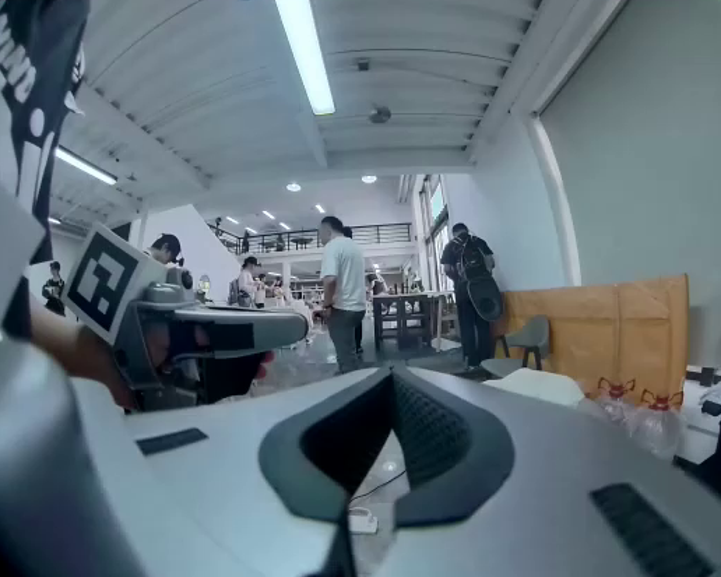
distance from the point at column 513, row 247 to the point at column 554, row 108 (metres) = 1.37
farther from camera (the point at column 554, row 108 vs the point at column 505, row 126) = point at column 505, row 126
camera depth of the point at column 513, row 247 (metres) = 1.73
depth excess of the point at column 421, row 243 over the point at column 446, row 342 (metres) = 1.32
